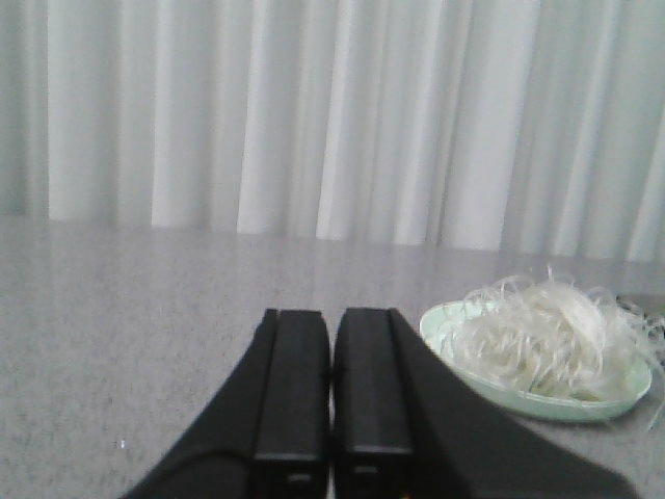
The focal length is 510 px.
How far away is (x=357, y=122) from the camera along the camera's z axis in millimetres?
791

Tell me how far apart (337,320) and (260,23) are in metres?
0.469

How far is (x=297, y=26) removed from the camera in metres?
0.766

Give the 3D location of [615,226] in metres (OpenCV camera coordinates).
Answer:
(0.474, -0.001, 0.862)

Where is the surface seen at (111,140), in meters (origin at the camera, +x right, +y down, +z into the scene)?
(-0.345, -0.133, 0.798)

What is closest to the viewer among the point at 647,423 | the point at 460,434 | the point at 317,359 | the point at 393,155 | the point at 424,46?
the point at 460,434

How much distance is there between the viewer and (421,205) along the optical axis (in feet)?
2.707

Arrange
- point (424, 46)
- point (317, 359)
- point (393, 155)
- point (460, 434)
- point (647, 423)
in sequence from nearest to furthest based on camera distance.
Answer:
point (460, 434) → point (317, 359) → point (647, 423) → point (424, 46) → point (393, 155)

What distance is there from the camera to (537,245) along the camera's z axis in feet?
2.827

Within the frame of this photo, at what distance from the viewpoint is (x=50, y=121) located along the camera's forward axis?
76.1 cm

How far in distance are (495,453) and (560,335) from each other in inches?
13.42

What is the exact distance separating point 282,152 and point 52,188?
35.4cm

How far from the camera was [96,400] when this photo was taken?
0.337 m

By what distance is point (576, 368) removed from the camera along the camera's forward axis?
0.358 m

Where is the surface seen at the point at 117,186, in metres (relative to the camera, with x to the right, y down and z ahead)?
(-0.343, -0.063, 0.815)

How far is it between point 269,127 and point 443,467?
75.1 centimetres

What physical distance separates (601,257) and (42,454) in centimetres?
85.4

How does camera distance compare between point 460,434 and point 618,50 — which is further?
point 618,50

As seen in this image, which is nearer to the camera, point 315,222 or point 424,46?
point 424,46

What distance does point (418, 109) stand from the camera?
30.87 inches

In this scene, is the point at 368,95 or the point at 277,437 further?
the point at 368,95

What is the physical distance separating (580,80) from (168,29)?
627 mm

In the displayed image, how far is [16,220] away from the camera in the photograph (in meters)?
0.760
